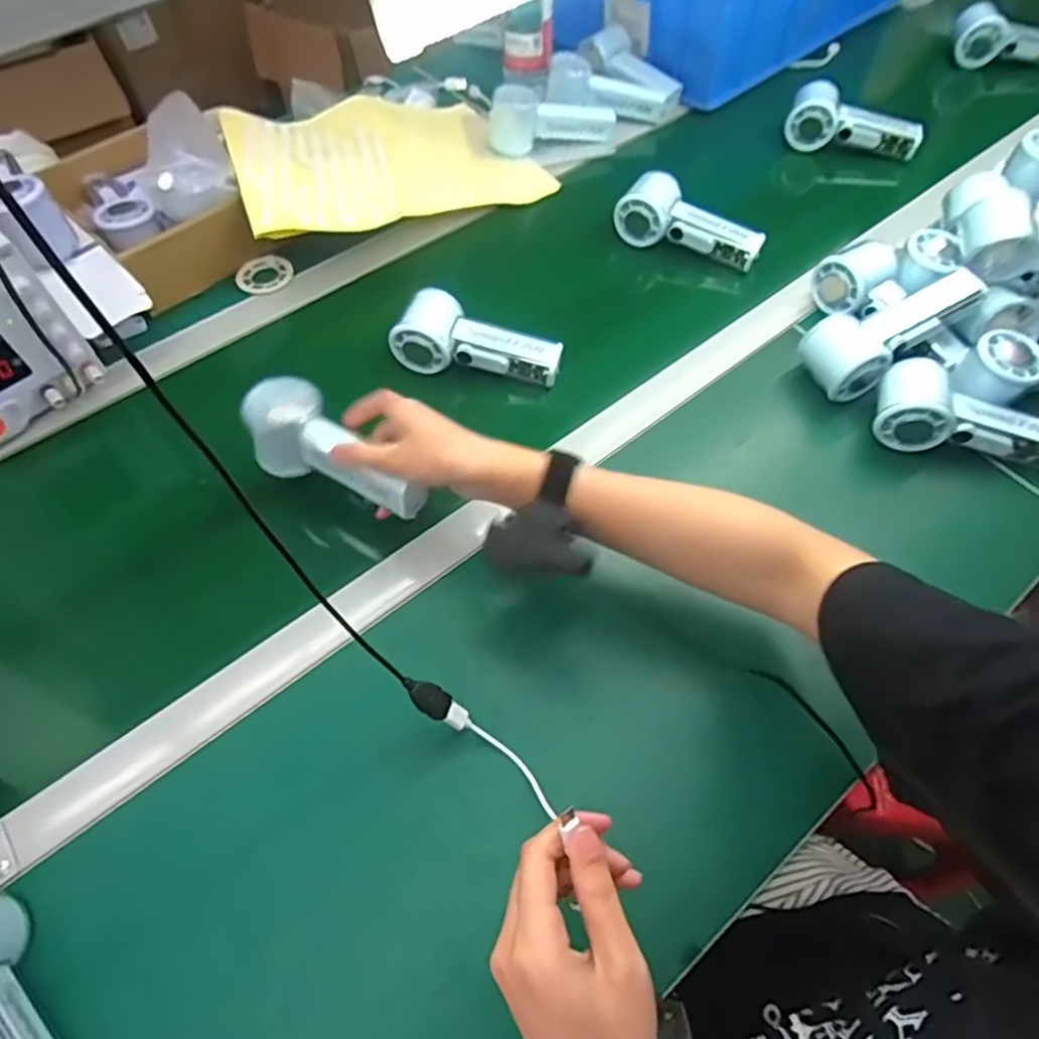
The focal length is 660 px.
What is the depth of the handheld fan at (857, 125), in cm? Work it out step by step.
Edge pixels: (793, 99), (913, 156)
Physical size ≈ 16.2 cm
Size in pixels = √((913 - 793)² + (156 - 99)²) = 133 px
Distance = focal length × physical size / size in pixels = 660 × 16.2 / 133 = 80.4 cm
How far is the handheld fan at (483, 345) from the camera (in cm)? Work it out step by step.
Edge pixels: (400, 317), (553, 386)
Physical size ≈ 15.4 cm
Size in pixels = √((553 - 400)² + (386 - 317)²) = 168 px
Distance = focal length × physical size / size in pixels = 660 × 15.4 / 168 = 60.5 cm
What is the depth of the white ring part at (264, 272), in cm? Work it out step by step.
Edge pixels: (236, 285), (292, 265)
Physical size ≈ 6.4 cm
Size in pixels = √((292 - 236)² + (285 - 265)²) = 59 px
Distance = focal length × physical size / size in pixels = 660 × 6.4 / 59 = 71.6 cm
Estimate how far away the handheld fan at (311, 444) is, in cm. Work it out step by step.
Edge pixels: (259, 382), (407, 520)
Physical size ≈ 15.6 cm
Size in pixels = √((407 - 259)² + (520 - 382)²) = 202 px
Distance = focal length × physical size / size in pixels = 660 × 15.6 / 202 = 51.0 cm
